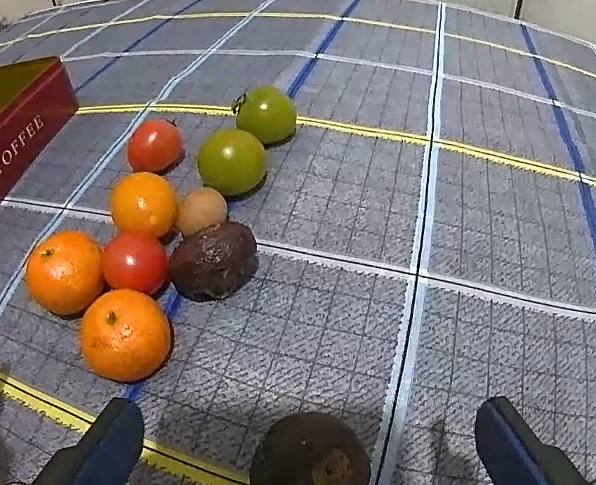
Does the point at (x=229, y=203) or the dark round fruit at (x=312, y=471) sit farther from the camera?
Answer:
Seen from the camera, of the point at (x=229, y=203) and the dark round fruit at (x=312, y=471) the further one is the point at (x=229, y=203).
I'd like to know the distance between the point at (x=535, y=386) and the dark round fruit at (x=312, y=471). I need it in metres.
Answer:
In the real scene, the point at (x=535, y=386) and the dark round fruit at (x=312, y=471) are separated by 0.104 metres, point to point.
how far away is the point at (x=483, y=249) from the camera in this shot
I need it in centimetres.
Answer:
The point at (x=483, y=249) has a depth from the camera of 20.4 centimetres.
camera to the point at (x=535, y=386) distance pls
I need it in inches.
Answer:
The point at (x=535, y=386) is at a depth of 6.0 inches.
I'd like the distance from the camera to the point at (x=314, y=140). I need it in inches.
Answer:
In this image, the depth of the point at (x=314, y=140) is roughly 10.5 inches.
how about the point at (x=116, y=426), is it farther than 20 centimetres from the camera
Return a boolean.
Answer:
false
